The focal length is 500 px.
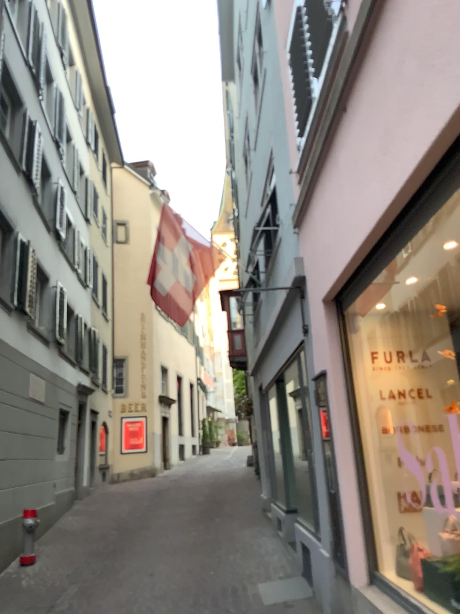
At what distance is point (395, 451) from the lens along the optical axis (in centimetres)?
386

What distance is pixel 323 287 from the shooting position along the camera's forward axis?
3881 millimetres

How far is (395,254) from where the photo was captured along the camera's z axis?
2.97 meters

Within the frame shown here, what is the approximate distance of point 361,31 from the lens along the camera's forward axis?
109 inches

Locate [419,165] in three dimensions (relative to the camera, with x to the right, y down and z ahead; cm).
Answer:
(82, -61, 220)

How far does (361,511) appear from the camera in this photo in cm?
374

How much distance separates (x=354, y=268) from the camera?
11.3ft

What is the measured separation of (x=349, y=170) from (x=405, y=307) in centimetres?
136

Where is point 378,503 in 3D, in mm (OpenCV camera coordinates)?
(1121, 1505, 3818)

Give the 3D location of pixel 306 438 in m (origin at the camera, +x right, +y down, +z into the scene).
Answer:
(0.74, 1.31, 4.92)

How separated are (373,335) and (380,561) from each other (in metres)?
1.70

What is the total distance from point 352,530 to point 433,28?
3.23 metres

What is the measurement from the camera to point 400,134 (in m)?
2.37

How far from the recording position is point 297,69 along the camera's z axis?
411cm

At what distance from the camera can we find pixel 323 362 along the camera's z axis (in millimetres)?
4191
